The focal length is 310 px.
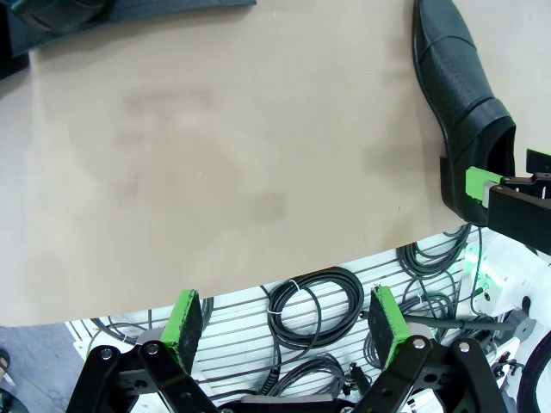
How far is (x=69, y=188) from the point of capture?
10.81 inches

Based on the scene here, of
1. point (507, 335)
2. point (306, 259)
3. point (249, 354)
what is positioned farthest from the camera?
point (507, 335)

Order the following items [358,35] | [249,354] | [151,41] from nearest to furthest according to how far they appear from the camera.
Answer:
[151,41] → [358,35] → [249,354]

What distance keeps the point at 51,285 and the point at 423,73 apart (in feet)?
1.611

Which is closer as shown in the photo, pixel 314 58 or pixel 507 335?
pixel 314 58

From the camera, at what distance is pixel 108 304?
325 mm

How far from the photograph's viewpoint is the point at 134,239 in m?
0.306

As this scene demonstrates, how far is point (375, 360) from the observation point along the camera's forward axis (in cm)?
63.3

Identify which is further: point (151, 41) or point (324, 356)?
point (324, 356)

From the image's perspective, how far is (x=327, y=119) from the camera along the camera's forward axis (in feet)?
0.976

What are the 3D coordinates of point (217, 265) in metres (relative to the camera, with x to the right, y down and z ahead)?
(-0.062, 0.062, 0.331)

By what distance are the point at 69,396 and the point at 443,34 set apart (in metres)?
2.417

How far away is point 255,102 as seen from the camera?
0.281 m

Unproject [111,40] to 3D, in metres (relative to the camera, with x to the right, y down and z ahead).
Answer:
(-0.154, -0.160, 0.236)

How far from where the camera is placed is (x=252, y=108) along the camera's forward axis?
28.3 cm

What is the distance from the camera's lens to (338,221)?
33.8 cm

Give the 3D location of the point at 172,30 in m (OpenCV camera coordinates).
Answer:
(-0.094, -0.165, 0.244)

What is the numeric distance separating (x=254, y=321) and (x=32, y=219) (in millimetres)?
401

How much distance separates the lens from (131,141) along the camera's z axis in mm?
273

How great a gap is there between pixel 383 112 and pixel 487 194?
6.10 inches

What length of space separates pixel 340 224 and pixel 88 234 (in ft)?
0.913

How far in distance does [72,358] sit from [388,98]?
1924 millimetres
